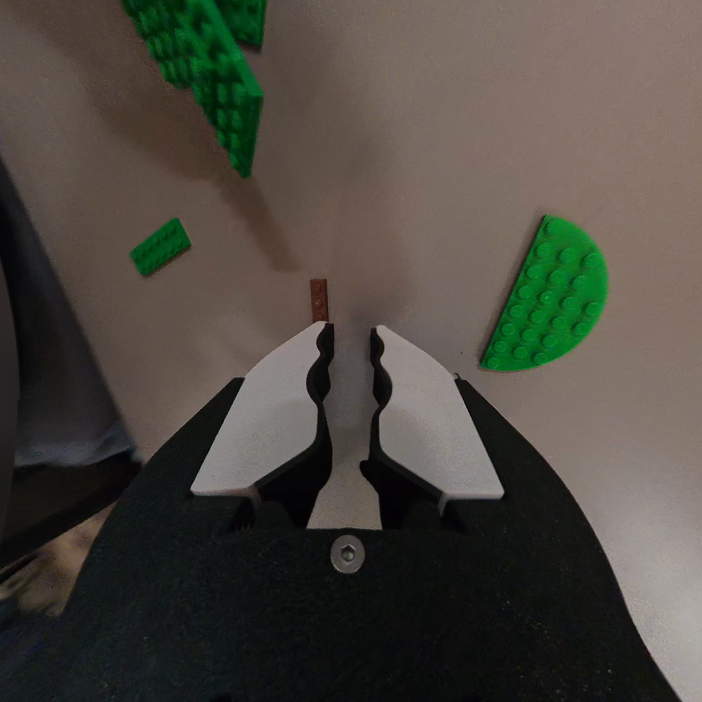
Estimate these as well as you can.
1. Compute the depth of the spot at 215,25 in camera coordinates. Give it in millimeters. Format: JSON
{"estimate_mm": 74}
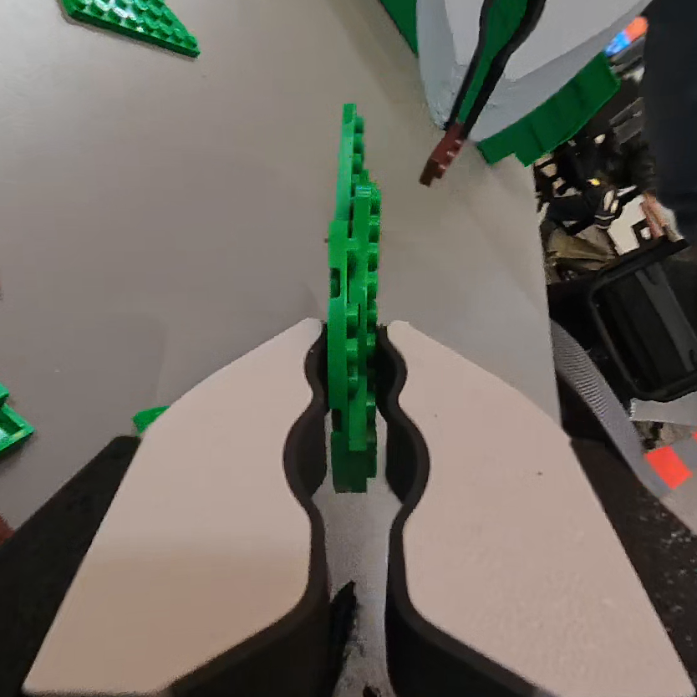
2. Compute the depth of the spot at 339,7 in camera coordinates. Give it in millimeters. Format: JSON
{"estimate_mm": 493}
